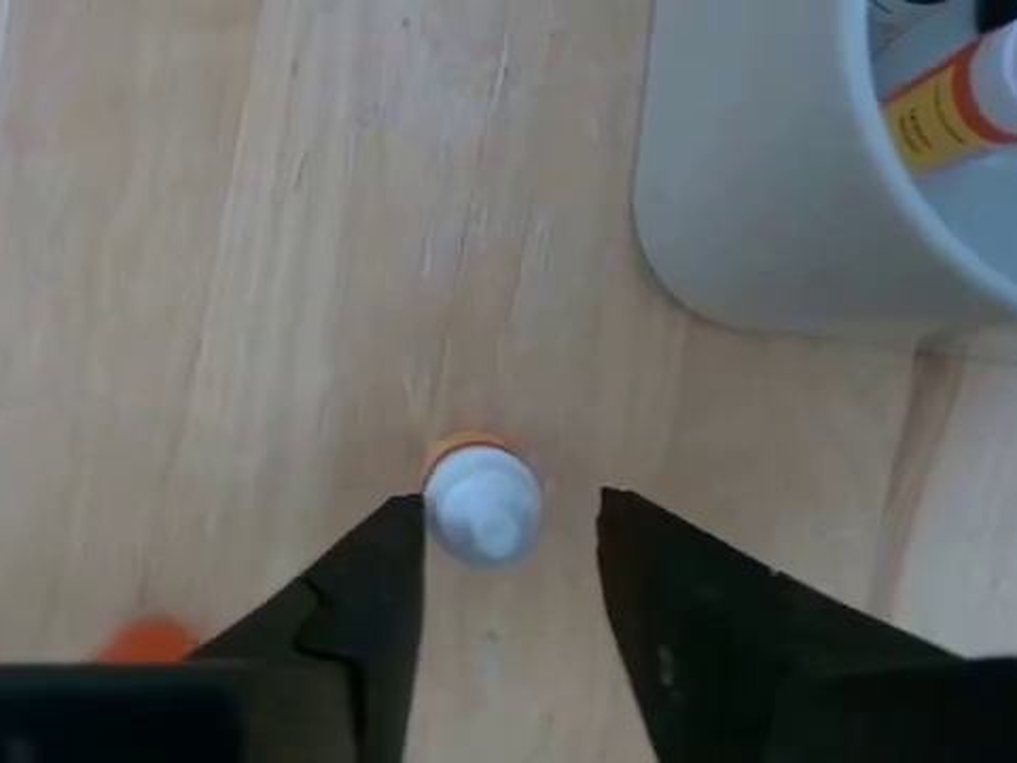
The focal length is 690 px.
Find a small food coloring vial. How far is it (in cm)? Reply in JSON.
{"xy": [482, 509], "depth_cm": 9.3}
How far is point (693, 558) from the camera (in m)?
0.08
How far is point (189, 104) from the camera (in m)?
0.13
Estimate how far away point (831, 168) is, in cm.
6.6
